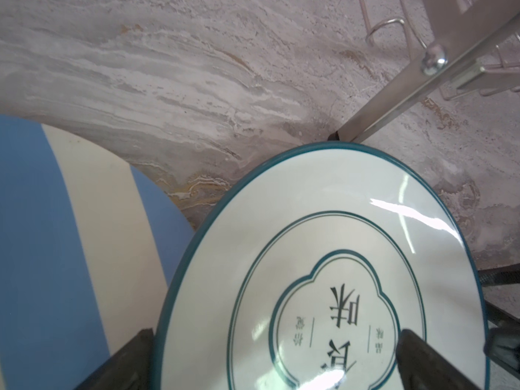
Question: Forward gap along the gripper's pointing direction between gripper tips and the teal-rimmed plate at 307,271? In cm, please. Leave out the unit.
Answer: 4.7

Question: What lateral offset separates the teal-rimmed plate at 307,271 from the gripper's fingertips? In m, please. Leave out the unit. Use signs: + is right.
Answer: 0.019

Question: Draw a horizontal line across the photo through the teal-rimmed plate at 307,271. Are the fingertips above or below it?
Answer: below

